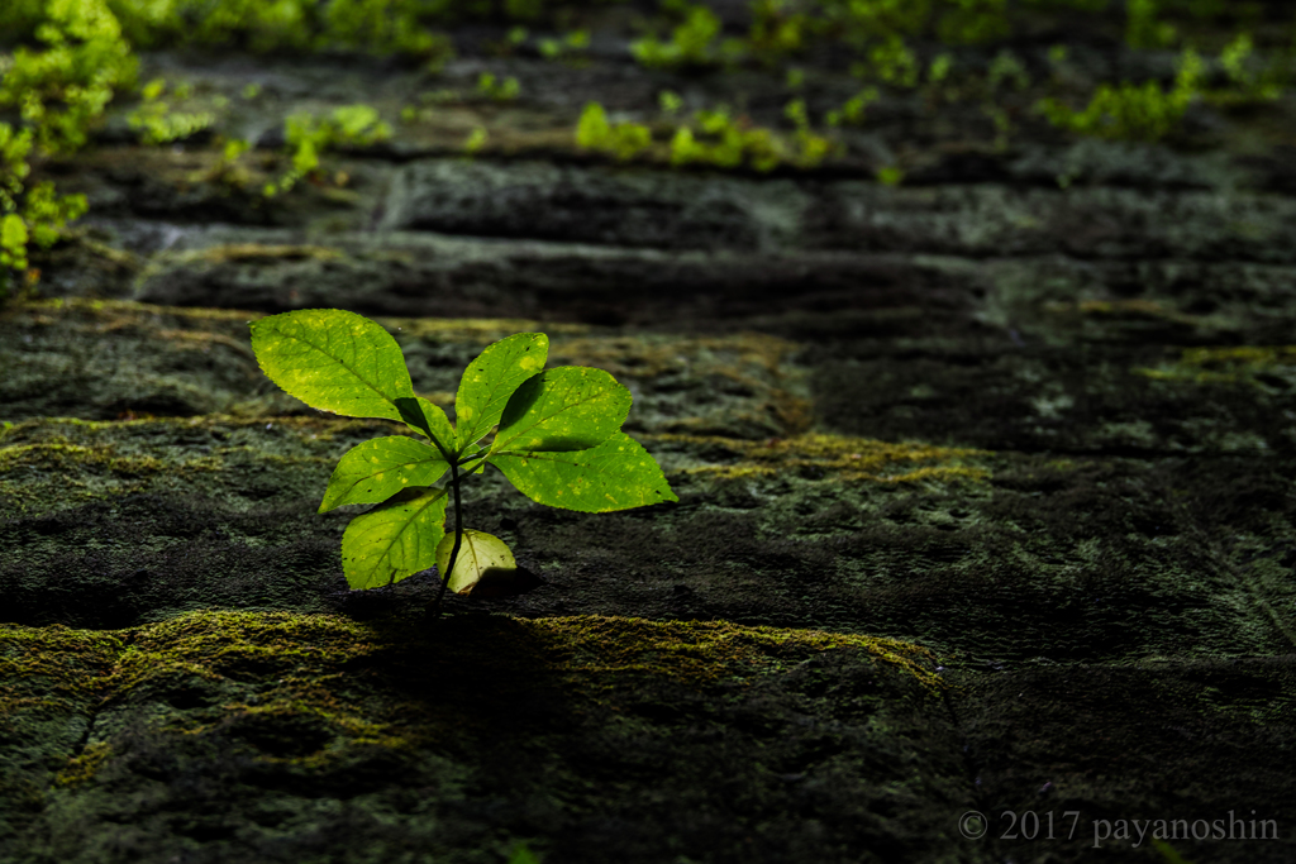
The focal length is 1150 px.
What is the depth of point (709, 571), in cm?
39.1
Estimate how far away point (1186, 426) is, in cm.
49.4
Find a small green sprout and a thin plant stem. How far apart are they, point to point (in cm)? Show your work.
Small green sprout: at (485, 430), depth: about 34.7 cm
Thin plant stem: at (453, 548), depth: about 35.0 cm
Gap across the image: about 3.7 cm
Depth gap = 35.0 - 34.7 = 0.3 cm
Distance = sqrt(gap across the image^2 + depth gap^2) = sqrt(3.7^2 + 0.3^2) = 3.7 cm
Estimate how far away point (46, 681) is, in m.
0.325
